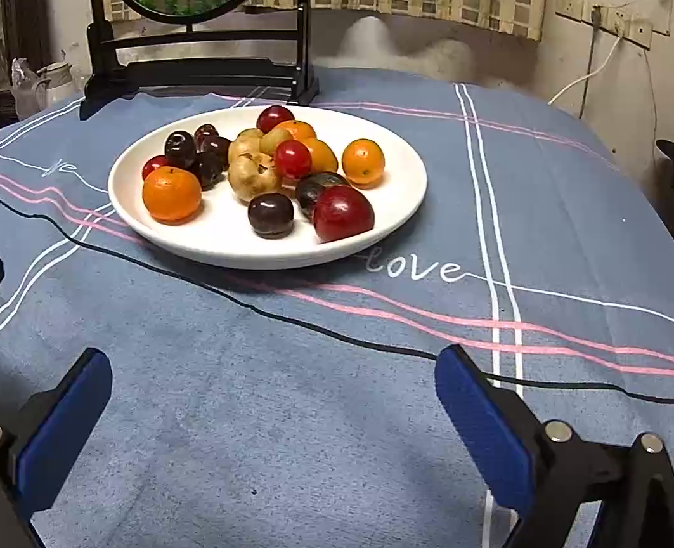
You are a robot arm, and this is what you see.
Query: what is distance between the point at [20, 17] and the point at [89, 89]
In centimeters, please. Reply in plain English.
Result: The real-world distance between the point at [20, 17] and the point at [89, 89] is approximately 115.6 cm.
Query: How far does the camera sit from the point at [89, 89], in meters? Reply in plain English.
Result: The z-distance from the camera to the point at [89, 89] is 0.471 m.
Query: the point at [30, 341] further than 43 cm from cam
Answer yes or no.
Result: no
